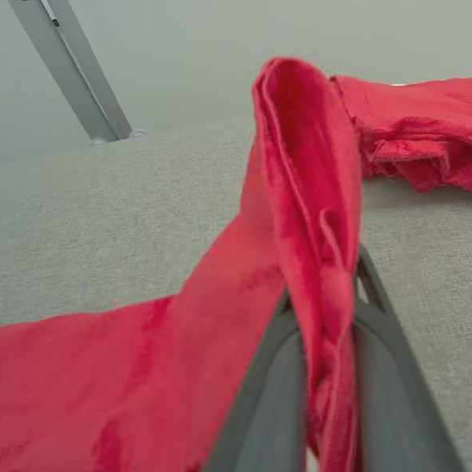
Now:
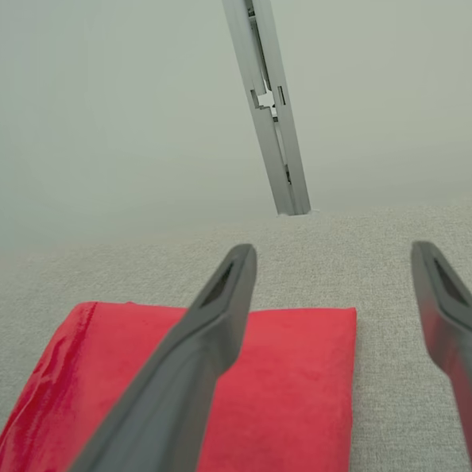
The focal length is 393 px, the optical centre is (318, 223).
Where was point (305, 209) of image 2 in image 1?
[124, 129]
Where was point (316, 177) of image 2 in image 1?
[127, 89]
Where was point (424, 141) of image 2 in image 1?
[251, 35]
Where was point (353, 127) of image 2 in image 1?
[158, 20]
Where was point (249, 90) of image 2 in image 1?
out of view
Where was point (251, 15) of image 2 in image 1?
out of view
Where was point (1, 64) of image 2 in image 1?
out of view
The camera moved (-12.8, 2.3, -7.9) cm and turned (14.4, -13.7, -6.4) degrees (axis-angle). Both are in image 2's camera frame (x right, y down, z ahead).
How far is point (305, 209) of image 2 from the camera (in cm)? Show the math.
Match in image 1: (124, 129)
Lens distortion: small
Corrected for the turn = (124, 129) rotated by (-14.4, 13.7, 6.4) degrees = (239, 219)
Shift in x = 239 - 305 = -66 px
Pixels from centre = 239 - 318 = -79 px
Depth = (focal length · move right - pixels from centre · move ahead) / shift = (393 · (-12.8) - (-79) · (-7.9)) / (-66) = (-5030.4 - 624.1) / (-66) = -5654.5 / (-66) = 85.7 cm
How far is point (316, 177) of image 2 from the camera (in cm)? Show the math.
Match in image 1: (127, 89)
Lens distortion: small
Corrected for the turn = (127, 89) rotated by (-14.4, 13.7, 6.4) degrees = (248, 186)
Shift in x = 248 - 316 = -68 px
Pixels from centre = 248 - 318 = -70 px
Depth = (focal length · move right - pixels from centre · move ahead) / shift = (393 · (-12.8) - (-70) · (-7.9)) / (-68) = (-5030.4 - 553) / (-68) = -5583.4 / (-68) = 82.1 cm
